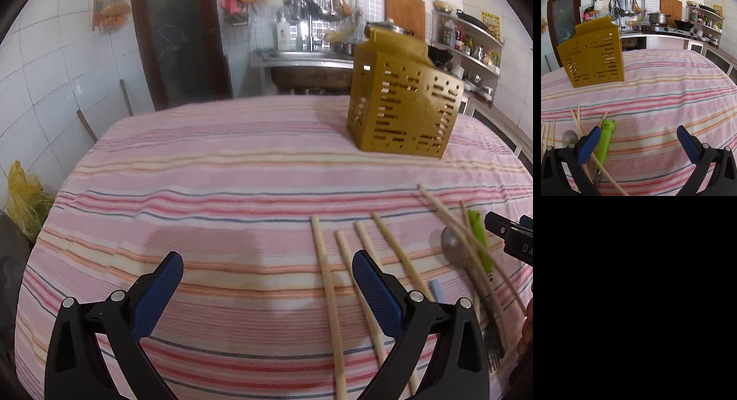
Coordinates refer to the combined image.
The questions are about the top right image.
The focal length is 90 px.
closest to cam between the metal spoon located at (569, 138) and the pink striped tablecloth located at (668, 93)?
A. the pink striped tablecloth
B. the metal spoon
B

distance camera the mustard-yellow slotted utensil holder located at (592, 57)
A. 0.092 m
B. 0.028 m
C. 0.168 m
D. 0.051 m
C

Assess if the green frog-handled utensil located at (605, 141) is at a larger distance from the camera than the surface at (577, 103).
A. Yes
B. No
B

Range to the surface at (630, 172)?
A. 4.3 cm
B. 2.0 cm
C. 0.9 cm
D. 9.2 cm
D

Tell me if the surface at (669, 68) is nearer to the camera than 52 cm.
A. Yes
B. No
A

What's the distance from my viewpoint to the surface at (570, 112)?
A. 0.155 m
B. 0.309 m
A

